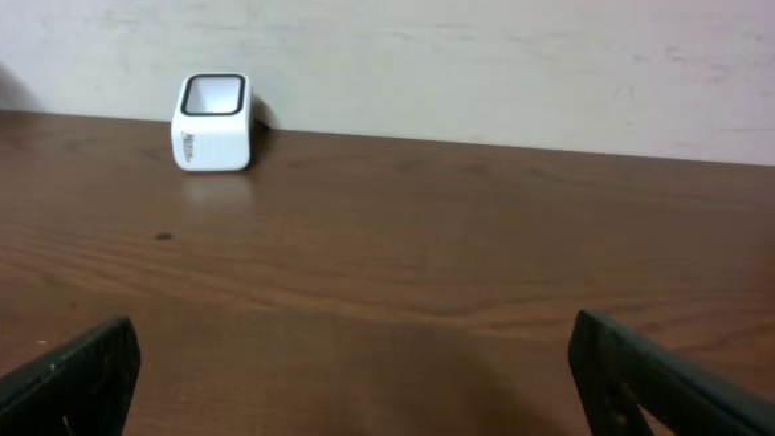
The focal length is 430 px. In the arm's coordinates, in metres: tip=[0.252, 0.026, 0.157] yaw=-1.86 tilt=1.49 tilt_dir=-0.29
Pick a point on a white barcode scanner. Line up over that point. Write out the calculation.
White barcode scanner: at (211, 122)
Going straight down, the gripper lands: below the image
Offset right in the image ~ -0.155 m
Offset up in the image ~ 0.389 m
Image right, in the arm's axes = (cos(yaw), sin(yaw)) = (cos(-1.86), sin(-1.86)) = (-0.285, -0.958)
Image up, in the arm's axes = (-sin(yaw), cos(yaw)) = (0.958, -0.285)
Move = offset right * image right + offset up * image up = -0.155 * (-0.285, -0.958) + 0.389 * (0.958, -0.285) = (0.417, 0.038) m
New position = tip + move = (0.252, 0.026) + (0.417, 0.038) = (0.669, 0.064) m
Distance to move = sqrt(0.417**2 + 0.038**2) = 0.419 m
Lined up to begin with (within 0.02 m)? 0.419 >= 0.02, so no
